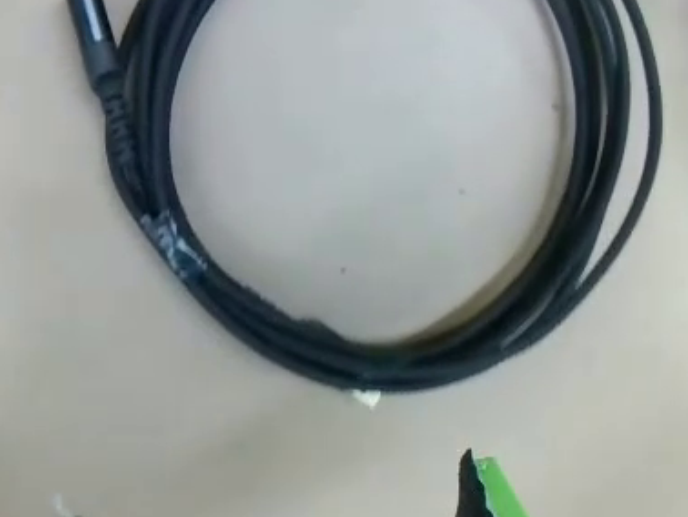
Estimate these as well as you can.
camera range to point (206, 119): 19.2 centimetres
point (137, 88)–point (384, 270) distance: 9.5 centimetres
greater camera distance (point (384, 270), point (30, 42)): point (384, 270)
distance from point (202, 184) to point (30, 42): 7.0 centimetres
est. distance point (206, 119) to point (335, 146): 4.0 centimetres
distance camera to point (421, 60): 20.0 centimetres
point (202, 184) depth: 19.5 centimetres
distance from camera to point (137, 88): 17.5 centimetres
